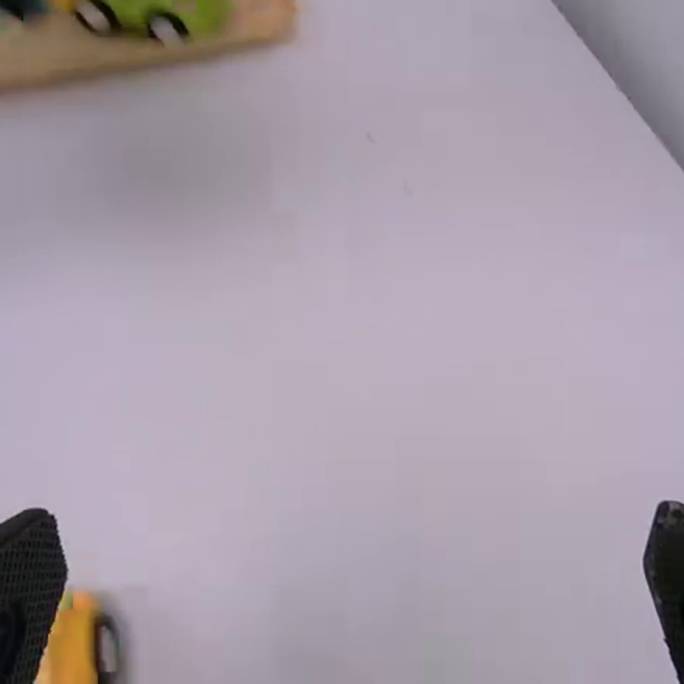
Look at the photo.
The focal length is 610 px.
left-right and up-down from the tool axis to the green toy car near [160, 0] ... left 11.9 cm and up 8.6 cm
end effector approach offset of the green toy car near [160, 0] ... 35.3 cm
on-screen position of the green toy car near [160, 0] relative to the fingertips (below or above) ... above
